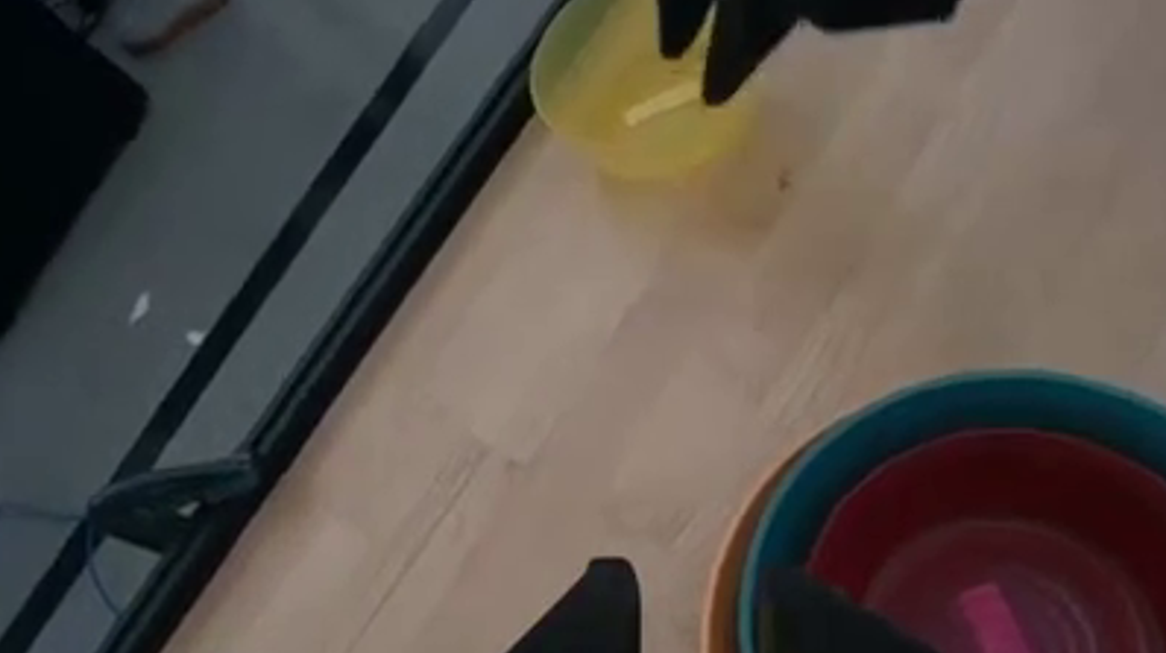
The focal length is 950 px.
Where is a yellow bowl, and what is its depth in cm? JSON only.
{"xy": [616, 95], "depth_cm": 51.4}
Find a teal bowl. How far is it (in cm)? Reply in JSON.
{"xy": [1053, 402], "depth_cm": 28.7}
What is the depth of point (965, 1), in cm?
47.0
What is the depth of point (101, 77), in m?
1.874
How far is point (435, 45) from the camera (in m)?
1.747
